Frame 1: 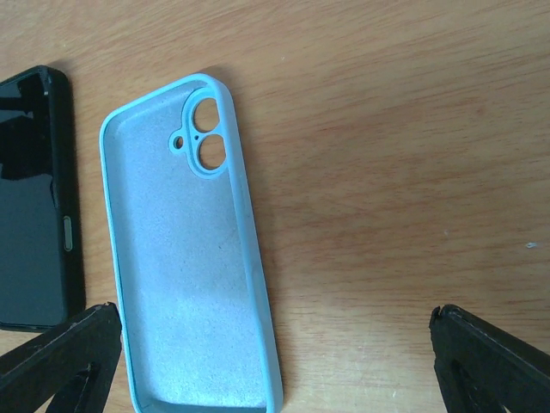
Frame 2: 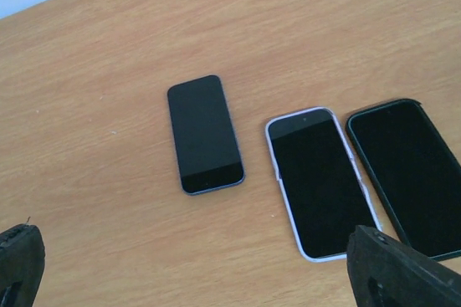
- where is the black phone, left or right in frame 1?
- left
